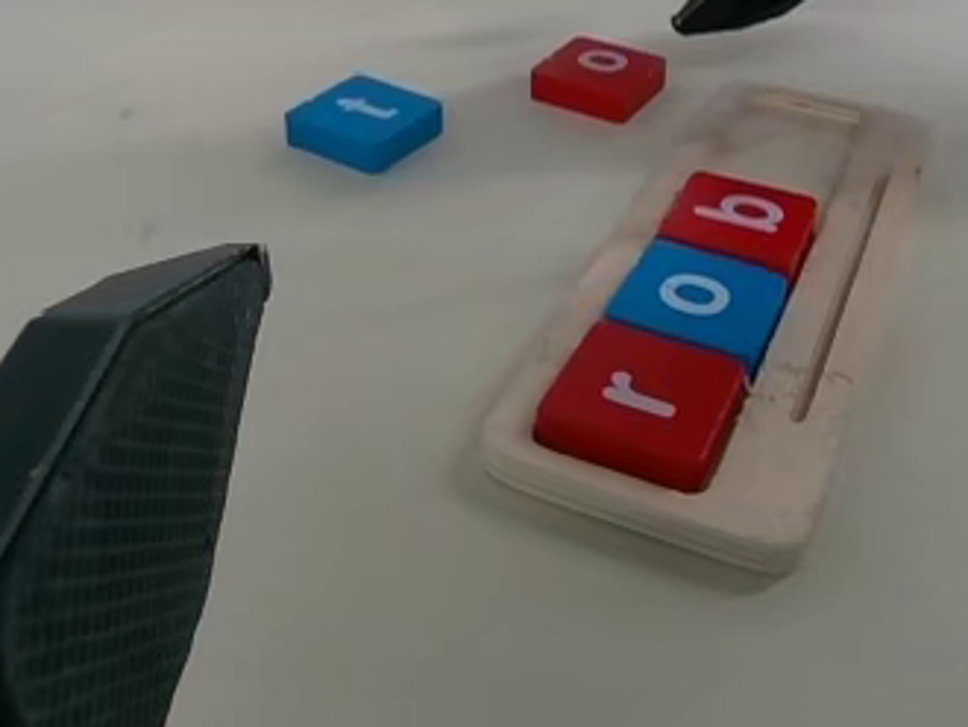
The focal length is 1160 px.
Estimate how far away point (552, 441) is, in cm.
21.4
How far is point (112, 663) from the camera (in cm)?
7.0
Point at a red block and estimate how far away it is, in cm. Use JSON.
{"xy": [640, 406], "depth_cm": 21.5}
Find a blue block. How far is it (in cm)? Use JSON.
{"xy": [684, 294], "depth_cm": 24.6}
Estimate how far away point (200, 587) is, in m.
0.085
